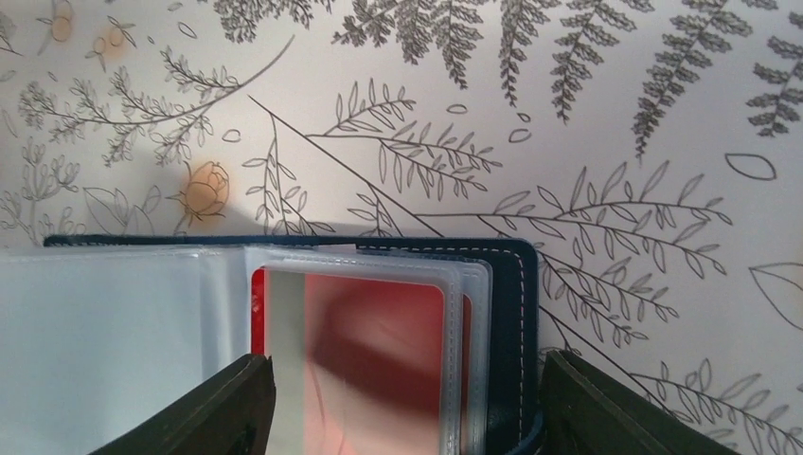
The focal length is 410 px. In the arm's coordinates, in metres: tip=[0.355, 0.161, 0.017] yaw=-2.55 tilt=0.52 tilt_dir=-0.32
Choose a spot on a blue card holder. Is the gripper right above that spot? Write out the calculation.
Blue card holder: pixel (514, 436)
Spot straight below the gripper: (417, 369)
Gap right in the image: about 0.022 m
Gap up in the image: about -0.015 m
Image right, in the arm's axes = (cos(yaw), sin(yaw)) = (cos(-2.55), sin(-2.55)) = (-0.830, -0.558)
Image up, in the arm's axes = (-sin(yaw), cos(yaw)) = (0.558, -0.830)
Move = gap right * image right + gap up * image up = 0.022 * (-0.830, -0.558) + (-0.015) * (0.558, -0.830) = (-0.027, 0.000) m
New position = tip + move = (0.355, 0.161) + (-0.027, 0.000) = (0.328, 0.161) m
Distance to move = sqrt((-0.027)^2 + 0.000^2) = 0.027 m
Lined up (within 0.02 m)? 0.027 >= 0.02, so no
